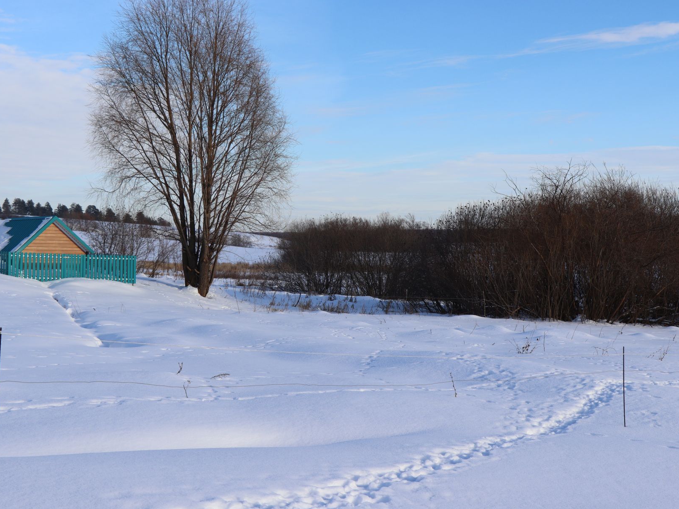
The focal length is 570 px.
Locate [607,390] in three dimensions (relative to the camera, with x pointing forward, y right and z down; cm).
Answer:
(757, 361, 183)

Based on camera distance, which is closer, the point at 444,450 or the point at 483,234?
the point at 444,450

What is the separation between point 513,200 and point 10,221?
2380 cm

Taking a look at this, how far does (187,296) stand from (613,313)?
50.0 ft

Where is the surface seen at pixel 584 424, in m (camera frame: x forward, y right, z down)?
(6.08, 2.65, 1.83)

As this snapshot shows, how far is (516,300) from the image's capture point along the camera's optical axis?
17.7m

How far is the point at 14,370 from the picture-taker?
307 inches

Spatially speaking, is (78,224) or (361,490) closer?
(361,490)

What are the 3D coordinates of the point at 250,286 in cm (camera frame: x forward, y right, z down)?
(3284, -514, 183)

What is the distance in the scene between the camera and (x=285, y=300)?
2717 cm

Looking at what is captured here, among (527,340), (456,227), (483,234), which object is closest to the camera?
(527,340)

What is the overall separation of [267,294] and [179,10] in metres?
14.1

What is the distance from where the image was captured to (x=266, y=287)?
3401cm

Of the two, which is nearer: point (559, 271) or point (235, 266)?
point (559, 271)

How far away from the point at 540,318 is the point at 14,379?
14.3 metres

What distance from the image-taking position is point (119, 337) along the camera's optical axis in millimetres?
11332

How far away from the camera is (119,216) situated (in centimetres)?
3190

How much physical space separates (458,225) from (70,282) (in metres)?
15.2

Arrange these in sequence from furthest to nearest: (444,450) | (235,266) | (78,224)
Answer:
(235,266), (78,224), (444,450)

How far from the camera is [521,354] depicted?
10.2 metres

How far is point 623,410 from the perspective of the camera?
6277 millimetres

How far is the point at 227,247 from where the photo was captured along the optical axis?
72.8 metres

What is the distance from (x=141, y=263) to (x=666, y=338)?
32.8 m
